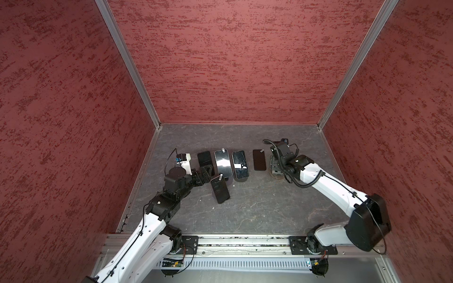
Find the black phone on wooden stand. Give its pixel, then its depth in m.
(204, 159), 0.916 m
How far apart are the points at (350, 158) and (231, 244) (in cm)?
79.3
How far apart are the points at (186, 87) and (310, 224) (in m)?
0.994
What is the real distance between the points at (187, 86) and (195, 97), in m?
0.091
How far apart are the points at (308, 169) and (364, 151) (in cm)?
52.1
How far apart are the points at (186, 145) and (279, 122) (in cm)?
68.6
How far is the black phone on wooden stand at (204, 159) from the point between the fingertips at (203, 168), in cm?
14.3
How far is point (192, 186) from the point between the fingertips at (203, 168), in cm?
12.9
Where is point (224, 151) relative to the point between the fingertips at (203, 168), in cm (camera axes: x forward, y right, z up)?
13.0, 9.1, 6.8
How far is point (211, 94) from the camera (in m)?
1.069
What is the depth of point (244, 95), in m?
1.072
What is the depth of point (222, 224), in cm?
81.4
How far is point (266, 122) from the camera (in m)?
1.271
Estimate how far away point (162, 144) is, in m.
1.126
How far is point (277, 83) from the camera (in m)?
1.008
